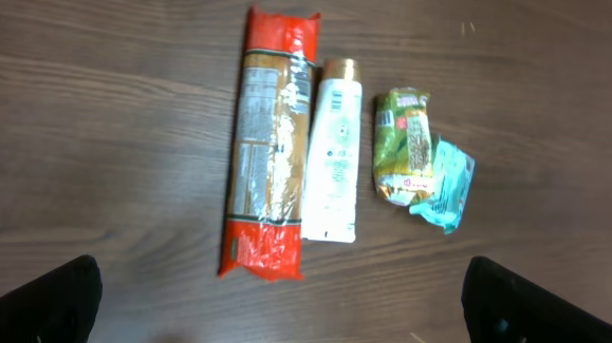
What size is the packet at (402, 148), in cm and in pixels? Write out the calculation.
Actual size ≈ 14.1 cm
Edges: (399, 89), (405, 205)
Size in pixels = √((405 - 399)² + (205 - 89)²) = 116 px
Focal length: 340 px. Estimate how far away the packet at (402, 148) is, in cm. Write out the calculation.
Distance from the camera = focal length · actual size / size in pixels = 340 · 14.1 / 116 = 41.3 cm
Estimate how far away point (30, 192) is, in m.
0.329
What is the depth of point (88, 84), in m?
0.350
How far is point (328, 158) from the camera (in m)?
0.397
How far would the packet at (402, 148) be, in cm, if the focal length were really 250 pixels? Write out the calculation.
Distance from the camera = focal length · actual size / size in pixels = 250 · 14.1 / 116 = 30.4 cm
